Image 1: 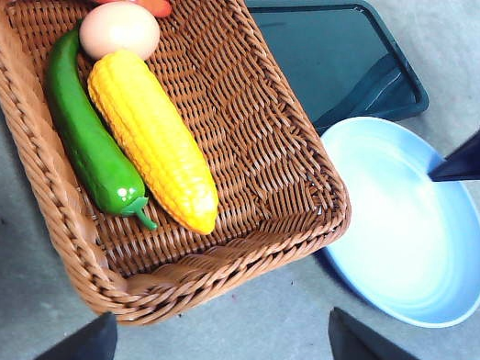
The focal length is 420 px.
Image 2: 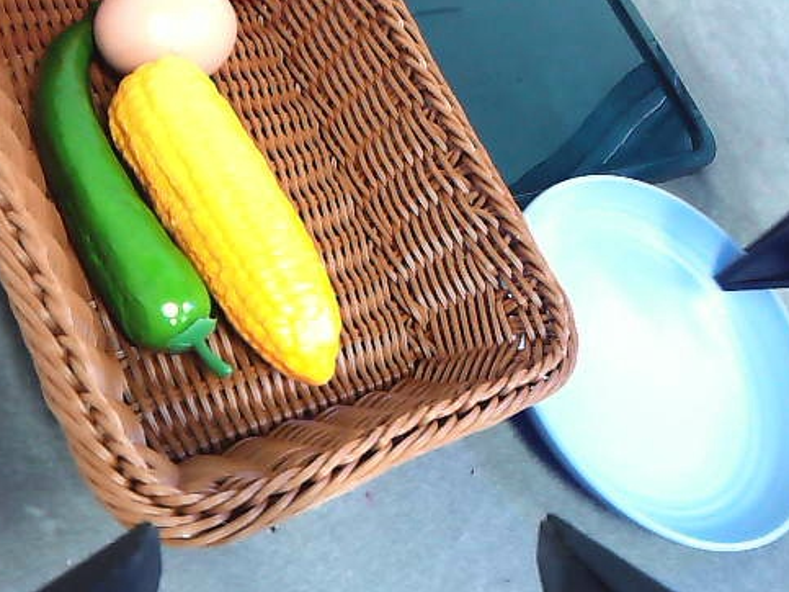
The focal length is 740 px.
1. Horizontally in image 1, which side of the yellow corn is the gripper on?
right
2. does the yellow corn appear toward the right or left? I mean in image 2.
left
